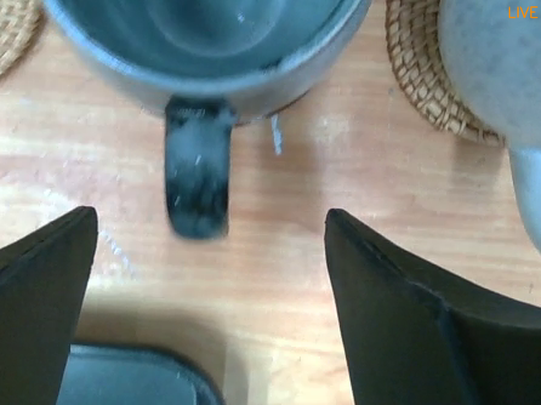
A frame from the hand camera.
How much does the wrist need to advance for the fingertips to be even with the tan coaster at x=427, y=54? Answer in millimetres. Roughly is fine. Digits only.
75
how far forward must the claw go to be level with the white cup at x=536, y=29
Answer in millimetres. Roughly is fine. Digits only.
21
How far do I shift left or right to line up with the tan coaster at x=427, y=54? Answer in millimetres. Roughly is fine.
87 to the right
